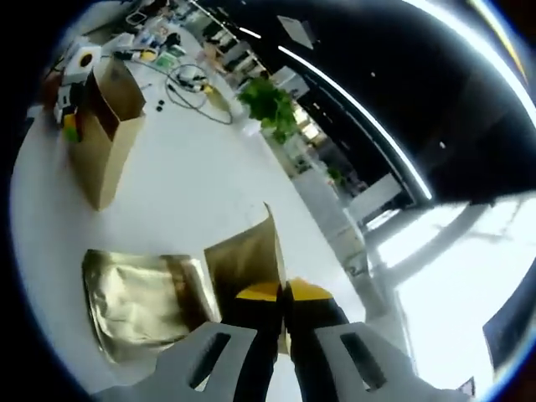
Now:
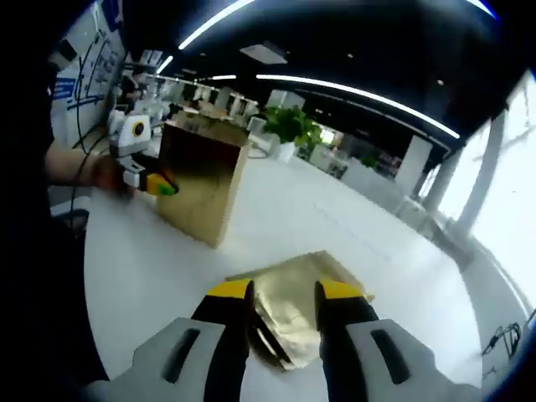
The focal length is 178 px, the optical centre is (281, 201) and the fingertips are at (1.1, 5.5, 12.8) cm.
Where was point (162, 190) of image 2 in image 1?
[70, 135]
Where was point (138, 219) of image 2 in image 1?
[55, 156]
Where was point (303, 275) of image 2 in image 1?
[155, 279]
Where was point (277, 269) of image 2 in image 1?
[129, 265]
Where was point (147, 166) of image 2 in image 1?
[73, 104]
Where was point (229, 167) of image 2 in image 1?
[110, 136]
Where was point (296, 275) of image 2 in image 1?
[147, 276]
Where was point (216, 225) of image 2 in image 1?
[98, 191]
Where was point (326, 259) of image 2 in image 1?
[187, 268]
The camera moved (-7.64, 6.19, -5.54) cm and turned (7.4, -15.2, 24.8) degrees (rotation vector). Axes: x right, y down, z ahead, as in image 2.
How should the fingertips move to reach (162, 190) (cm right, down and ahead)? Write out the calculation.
Match in image 1: (70, 135)
Lens distortion: too large to triangulate
Estimated depth ≈ 20.5 cm
Right of the camera ≈ -16.4 cm
Down from the camera ≈ -1.5 cm
From the fingertips = (right, down, depth) − fingertips = (-16.4, -1.5, 20.5) − (1.1, 5.5, 12.8) = (-17.5, -7.0, 7.7) cm
If I closed now, would that point be between the fingertips? no
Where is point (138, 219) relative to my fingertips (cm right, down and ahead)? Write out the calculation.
Match in image 1: (55, 156)
Lens distortion: too large to triangulate
Estimated depth ≈ 21.7 cm
Right of the camera ≈ -23.1 cm
Down from the camera ≈ 2.9 cm
From the fingertips = (right, down, depth) − fingertips = (-23.1, 2.9, 21.7) − (1.1, 5.5, 12.8) = (-24.2, -2.6, 8.9) cm
If I closed now, would that point be between the fingertips? no
